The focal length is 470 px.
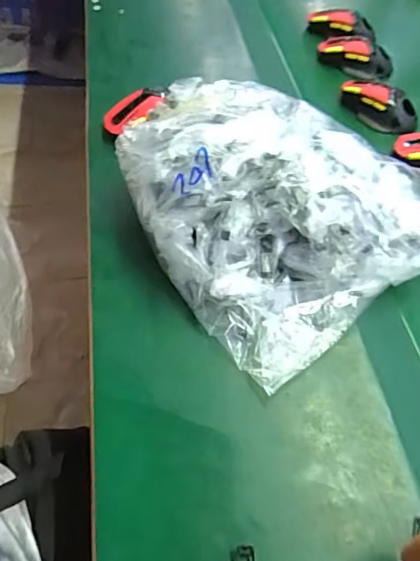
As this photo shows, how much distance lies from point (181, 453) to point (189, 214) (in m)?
0.202

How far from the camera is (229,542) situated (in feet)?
1.132

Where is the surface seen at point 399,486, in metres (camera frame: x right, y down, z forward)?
(0.148, 0.160, 0.367)

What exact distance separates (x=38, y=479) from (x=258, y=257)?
11.01 inches

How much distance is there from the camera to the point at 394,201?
0.444 metres

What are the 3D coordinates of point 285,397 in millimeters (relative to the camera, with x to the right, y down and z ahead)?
(66, 102, 410)

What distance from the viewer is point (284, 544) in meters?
0.346

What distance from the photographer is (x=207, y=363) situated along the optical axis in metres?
0.431

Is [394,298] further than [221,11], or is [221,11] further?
[221,11]

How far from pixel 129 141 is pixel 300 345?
26.5cm

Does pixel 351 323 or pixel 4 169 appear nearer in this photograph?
pixel 351 323

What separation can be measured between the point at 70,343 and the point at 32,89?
3.211 ft

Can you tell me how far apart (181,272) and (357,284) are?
167 mm

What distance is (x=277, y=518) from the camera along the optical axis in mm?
355

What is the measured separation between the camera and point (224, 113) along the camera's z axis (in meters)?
0.439

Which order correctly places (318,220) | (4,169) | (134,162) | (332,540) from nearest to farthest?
(332,540) < (318,220) < (134,162) < (4,169)

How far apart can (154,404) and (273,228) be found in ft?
0.651

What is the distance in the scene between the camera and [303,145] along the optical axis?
447 mm

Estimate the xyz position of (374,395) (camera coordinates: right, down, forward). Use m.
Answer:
(0.144, 0.100, 0.410)

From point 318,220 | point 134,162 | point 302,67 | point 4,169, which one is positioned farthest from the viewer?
point 4,169

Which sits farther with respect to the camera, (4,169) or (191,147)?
(4,169)

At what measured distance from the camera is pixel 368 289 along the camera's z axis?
44.1cm

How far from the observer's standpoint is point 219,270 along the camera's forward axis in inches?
16.83
